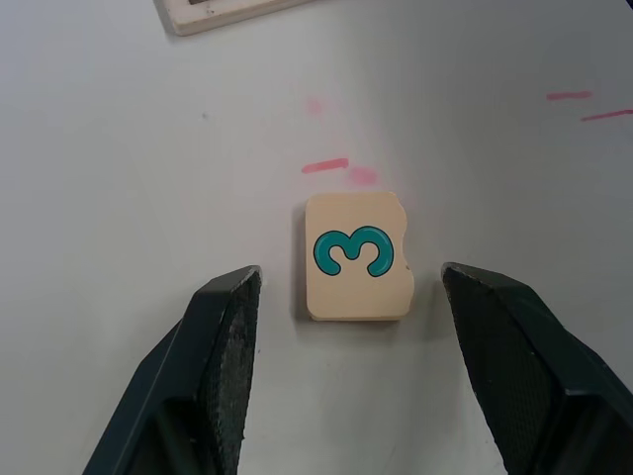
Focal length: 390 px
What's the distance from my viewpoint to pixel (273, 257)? 10.7 cm.
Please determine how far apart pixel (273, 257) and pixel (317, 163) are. 3.3 cm.
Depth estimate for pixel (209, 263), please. 10.6 cm.
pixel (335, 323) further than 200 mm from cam No.
